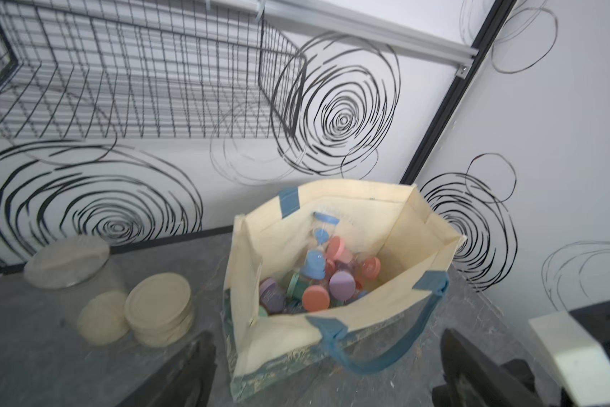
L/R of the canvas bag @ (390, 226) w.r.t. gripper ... Right.
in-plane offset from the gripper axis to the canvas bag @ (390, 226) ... Right 121 mm / down 160 mm.
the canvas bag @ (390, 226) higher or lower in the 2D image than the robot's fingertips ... Higher.
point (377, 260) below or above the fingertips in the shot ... Above.
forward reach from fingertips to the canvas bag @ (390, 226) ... 327 mm.
